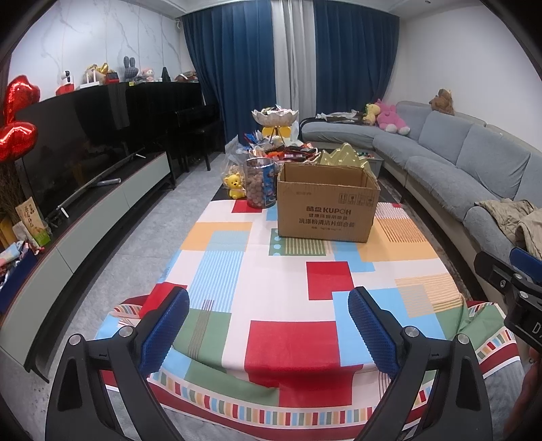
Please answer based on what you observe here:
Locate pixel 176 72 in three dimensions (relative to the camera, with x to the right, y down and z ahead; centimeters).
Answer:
(-129.6, -223.0, 210.5)

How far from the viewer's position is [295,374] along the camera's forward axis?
0.271 m

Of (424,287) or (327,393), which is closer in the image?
(327,393)

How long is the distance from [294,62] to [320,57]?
375 mm

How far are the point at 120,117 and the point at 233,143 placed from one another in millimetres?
1415

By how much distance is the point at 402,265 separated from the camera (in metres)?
0.423

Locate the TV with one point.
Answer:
(78, 152)

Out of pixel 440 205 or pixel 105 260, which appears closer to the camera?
pixel 440 205

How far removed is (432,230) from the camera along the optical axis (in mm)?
1120

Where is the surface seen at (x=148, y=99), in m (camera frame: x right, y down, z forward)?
(-1.083, -1.177, 1.367)

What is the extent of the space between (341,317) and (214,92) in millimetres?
3004

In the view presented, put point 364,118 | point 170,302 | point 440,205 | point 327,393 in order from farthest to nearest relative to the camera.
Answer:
point 364,118, point 440,205, point 327,393, point 170,302

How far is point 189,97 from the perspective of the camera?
2176 millimetres

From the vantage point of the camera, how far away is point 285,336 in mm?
318

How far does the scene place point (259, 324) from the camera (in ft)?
1.112

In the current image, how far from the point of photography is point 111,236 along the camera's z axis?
42.30 inches

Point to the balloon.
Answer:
(15, 135)

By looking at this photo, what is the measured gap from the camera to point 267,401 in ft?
0.874
